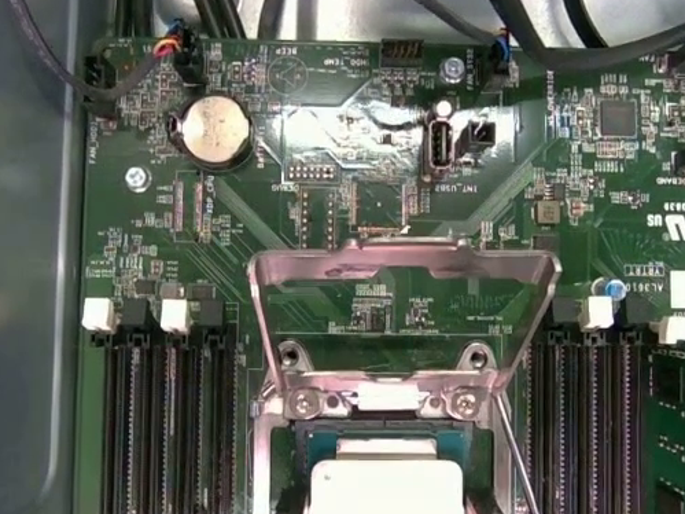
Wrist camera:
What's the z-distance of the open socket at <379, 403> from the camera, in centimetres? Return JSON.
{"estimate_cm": 15.6}
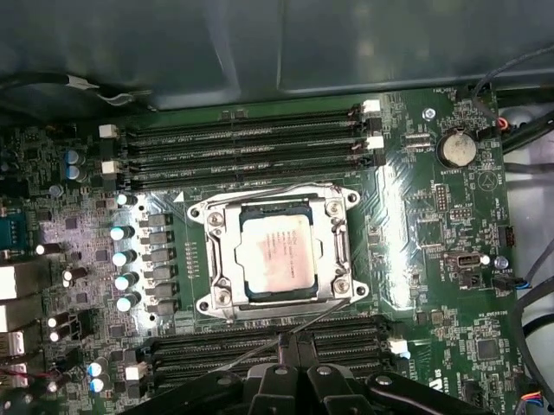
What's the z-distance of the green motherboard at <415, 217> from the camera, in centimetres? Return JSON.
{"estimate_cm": 21.0}
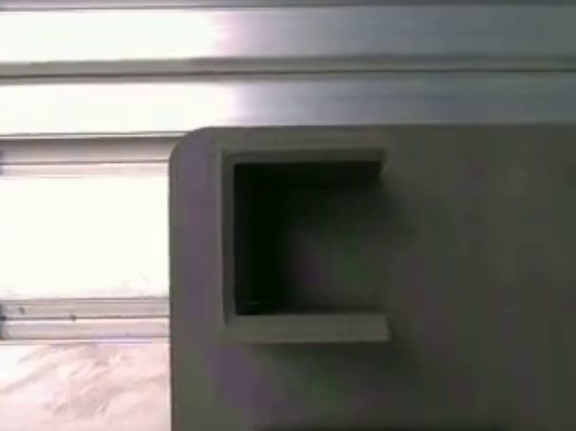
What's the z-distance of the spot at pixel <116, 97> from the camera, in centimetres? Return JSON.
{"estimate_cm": 18.7}
